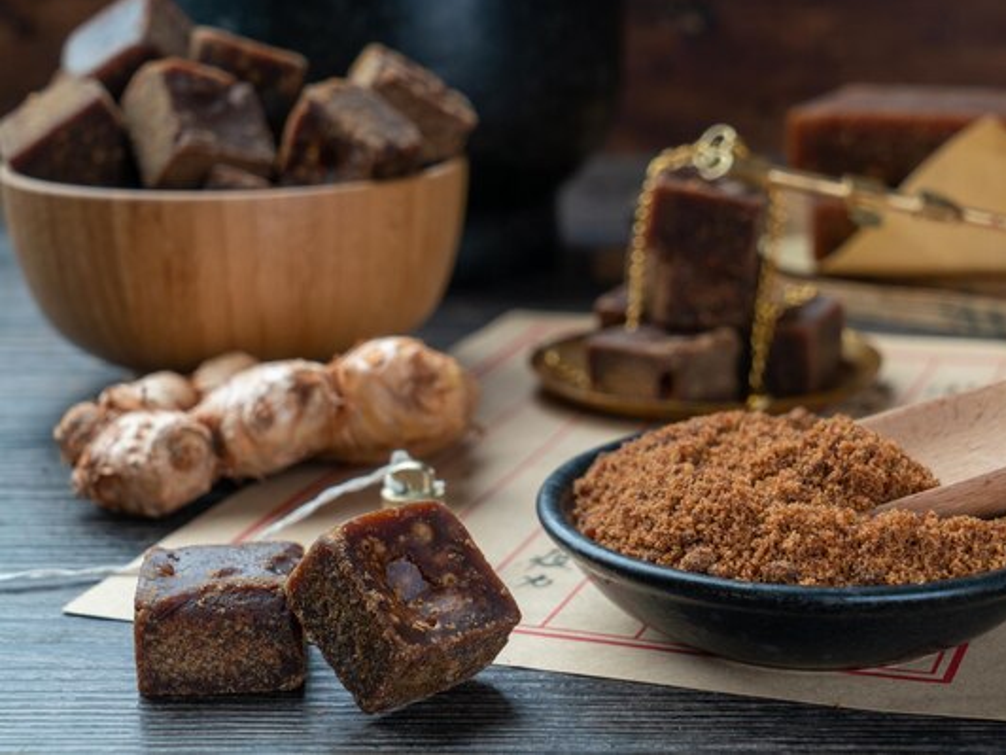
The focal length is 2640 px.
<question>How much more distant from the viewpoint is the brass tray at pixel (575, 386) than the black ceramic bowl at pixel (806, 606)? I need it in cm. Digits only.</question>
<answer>21.6</answer>
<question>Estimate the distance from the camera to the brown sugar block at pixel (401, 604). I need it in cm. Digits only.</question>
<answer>50.7</answer>
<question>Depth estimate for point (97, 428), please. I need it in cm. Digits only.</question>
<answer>63.5</answer>
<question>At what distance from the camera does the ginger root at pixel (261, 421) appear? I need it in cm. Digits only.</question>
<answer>62.6</answer>
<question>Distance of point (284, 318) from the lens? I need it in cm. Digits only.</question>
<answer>69.6</answer>
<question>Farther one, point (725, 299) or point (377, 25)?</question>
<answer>point (377, 25)</answer>
